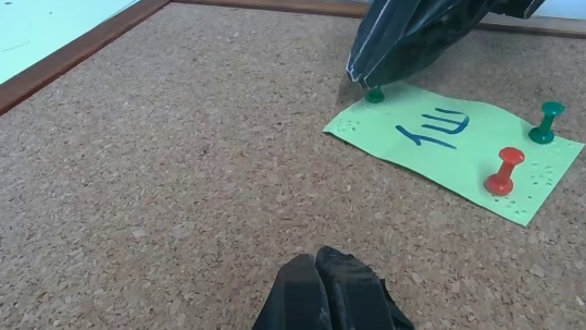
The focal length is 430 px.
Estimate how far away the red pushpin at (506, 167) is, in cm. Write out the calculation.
Actual size: about 1.4 cm
Endpoints: (494, 194), (516, 148)
Apparent size = sqrt((516 - 494)^2 + (194 - 148)^2) = 51 px
Depth = focal length * actual size / apparent size = 430 * 1.4 / 51 = 11.8 cm
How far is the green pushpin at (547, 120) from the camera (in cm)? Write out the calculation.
Actual size: about 1.5 cm
Endpoints: (537, 143), (557, 102)
Apparent size = sqrt((557 - 537)^2 + (143 - 102)^2) = 46 px
Depth = focal length * actual size / apparent size = 430 * 1.5 / 46 = 14.0 cm
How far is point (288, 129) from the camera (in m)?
0.158
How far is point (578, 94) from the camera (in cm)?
16.5
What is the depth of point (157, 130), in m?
0.163
